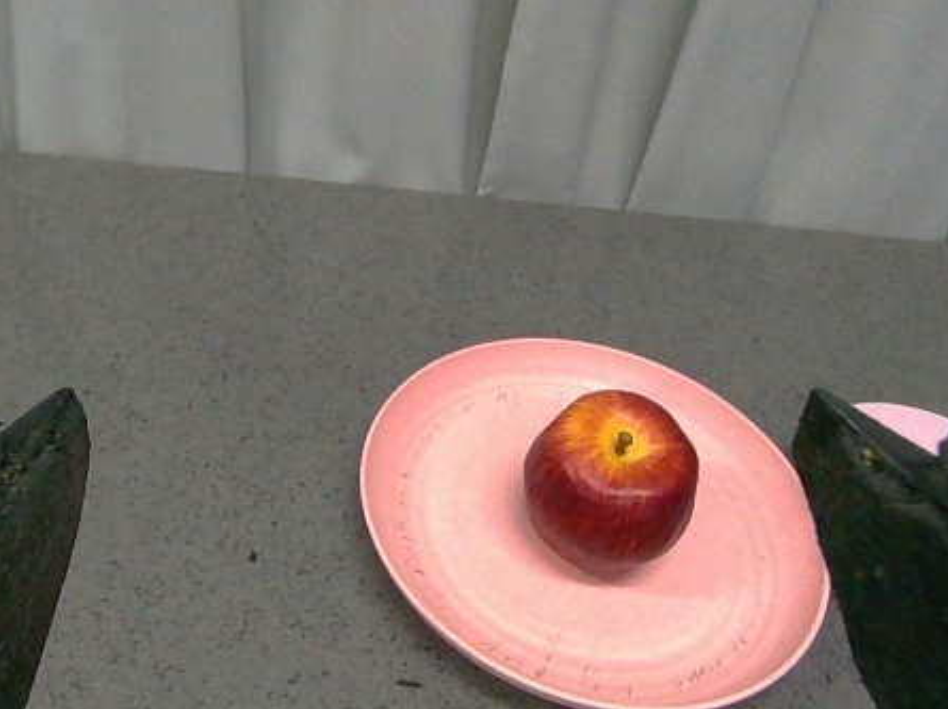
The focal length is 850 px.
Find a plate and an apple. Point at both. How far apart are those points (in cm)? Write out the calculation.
Plate: pixel (704, 627), depth ≈ 39.1 cm
Apple: pixel (608, 471), depth ≈ 37.8 cm
Gap across the image ≈ 9.0 cm
Depth gap = 39.1 - 37.8 = 1.3 cm
Distance = √(gap across the image² + depth gap²) = √(9.0² + 1.3²) = 9.1 cm
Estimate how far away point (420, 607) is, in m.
0.362
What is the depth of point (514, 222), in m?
0.701
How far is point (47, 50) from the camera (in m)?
0.713
